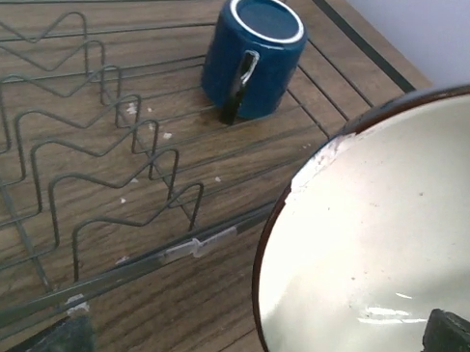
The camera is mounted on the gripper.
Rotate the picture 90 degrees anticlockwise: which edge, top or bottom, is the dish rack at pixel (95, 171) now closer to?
Bottom.
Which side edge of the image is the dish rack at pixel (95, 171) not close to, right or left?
Right.
